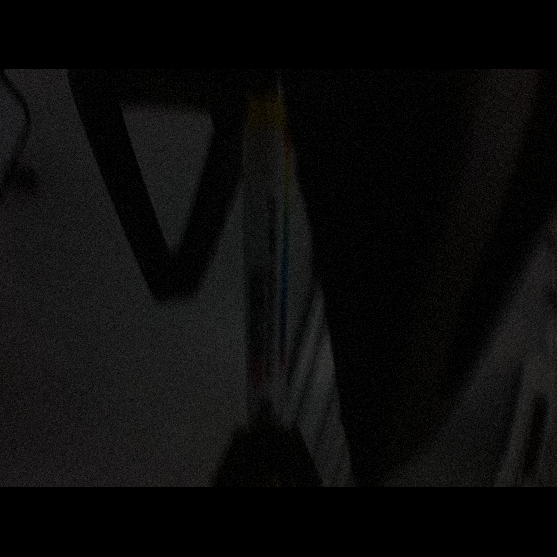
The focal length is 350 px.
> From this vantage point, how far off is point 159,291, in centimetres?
10 centimeters
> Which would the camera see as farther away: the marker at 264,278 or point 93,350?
point 93,350
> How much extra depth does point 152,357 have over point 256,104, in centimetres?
20 centimeters
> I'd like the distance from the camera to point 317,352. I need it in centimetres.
32 centimeters
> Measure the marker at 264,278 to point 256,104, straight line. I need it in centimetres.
4 centimeters
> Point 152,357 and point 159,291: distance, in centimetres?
19 centimeters
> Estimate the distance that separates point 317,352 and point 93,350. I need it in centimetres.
19 centimeters
